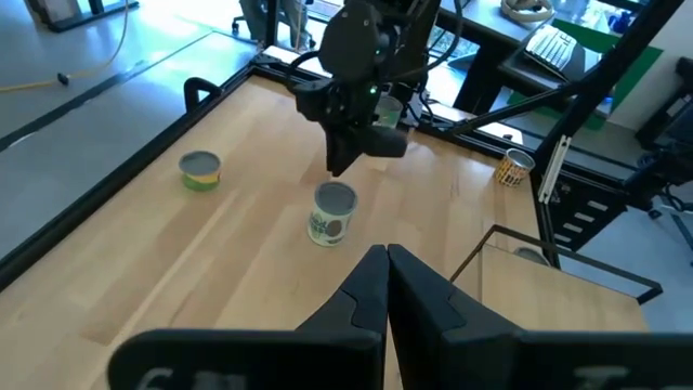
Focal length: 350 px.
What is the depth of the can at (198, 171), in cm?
53.9
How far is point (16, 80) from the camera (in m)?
1.95
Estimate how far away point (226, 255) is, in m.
0.51
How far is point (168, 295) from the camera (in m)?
0.45
